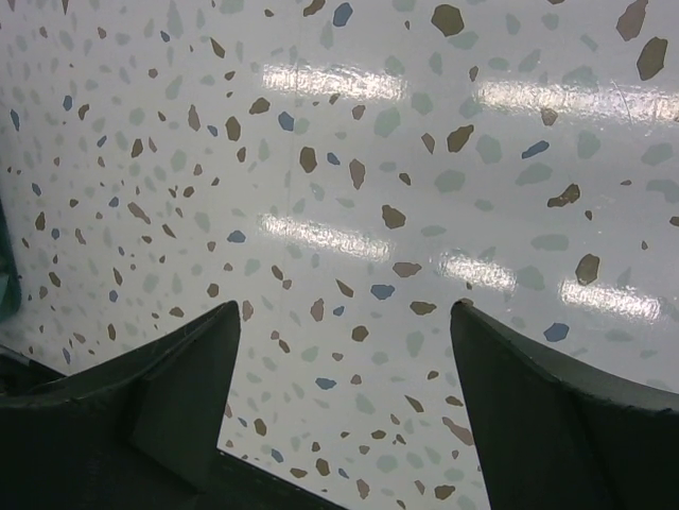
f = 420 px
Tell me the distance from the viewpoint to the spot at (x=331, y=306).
About 33.6 cm
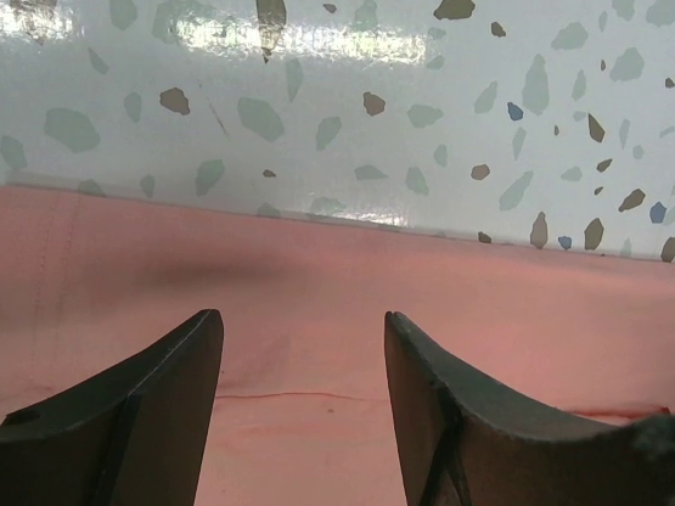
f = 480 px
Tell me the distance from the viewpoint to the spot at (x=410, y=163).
About 21.1 cm
